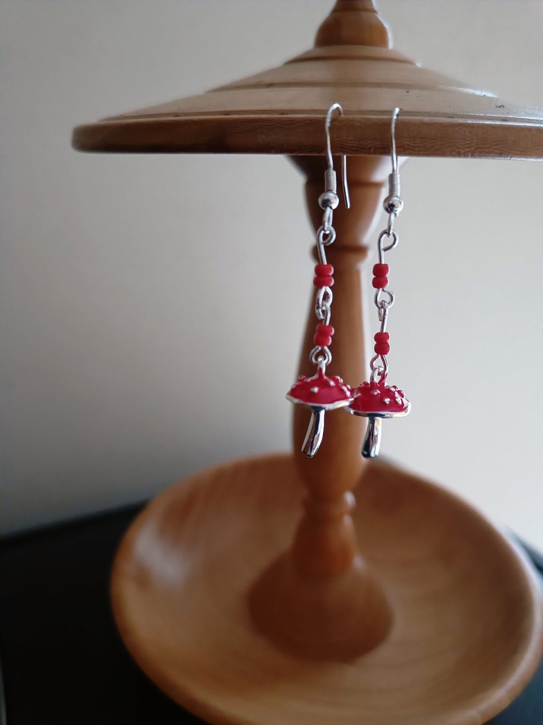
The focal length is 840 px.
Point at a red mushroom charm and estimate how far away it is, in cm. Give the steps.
Location: (318, 403)
Edges: (307, 457), (321, 368)
Apparent size = sqrt((321 - 307)**2 + (457 - 368)**2) = 90 px
Real size ~ 1.6 cm
Depth = focal length * real size / apparent size = 840 * 1.6 / 90 = 14.9 cm
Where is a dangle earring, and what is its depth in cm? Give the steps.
Location: (321, 355)
Edges: (310, 456), (336, 103)
Apparent size = sqrt((336 - 310)**2 + (456 - 103)**2) = 354 px
Real size ~ 6.2 cm
Depth = focal length * real size / apparent size = 840 * 6.2 / 354 = 14.7 cm
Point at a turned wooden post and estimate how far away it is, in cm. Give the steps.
Location: (325, 535)
Edges: (318, 655), (351, 158)
Apparent size = sqrt((351 - 318)**2 + (655 - 158)**2) = 498 px
Real size ~ 12.0 cm
Depth = focal length * real size / apparent size = 840 * 12.0 / 498 = 20.2 cm
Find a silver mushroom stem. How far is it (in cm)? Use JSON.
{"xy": [314, 432], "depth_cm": 14.9}
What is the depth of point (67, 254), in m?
0.253
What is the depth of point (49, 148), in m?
0.239
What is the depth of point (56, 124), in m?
0.237
